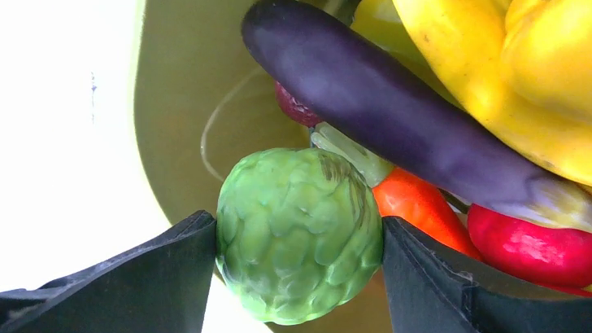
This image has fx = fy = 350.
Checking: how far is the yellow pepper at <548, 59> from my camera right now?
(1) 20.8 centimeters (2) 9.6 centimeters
2

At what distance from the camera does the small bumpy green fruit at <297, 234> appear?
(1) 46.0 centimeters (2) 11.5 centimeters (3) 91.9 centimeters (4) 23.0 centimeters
2

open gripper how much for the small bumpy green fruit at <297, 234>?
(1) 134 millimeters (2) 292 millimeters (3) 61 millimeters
3

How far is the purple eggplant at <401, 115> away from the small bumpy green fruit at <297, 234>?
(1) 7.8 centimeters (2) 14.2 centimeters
1

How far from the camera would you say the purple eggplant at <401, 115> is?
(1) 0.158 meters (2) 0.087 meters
1

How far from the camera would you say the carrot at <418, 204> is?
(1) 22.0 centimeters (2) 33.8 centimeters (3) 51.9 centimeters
1

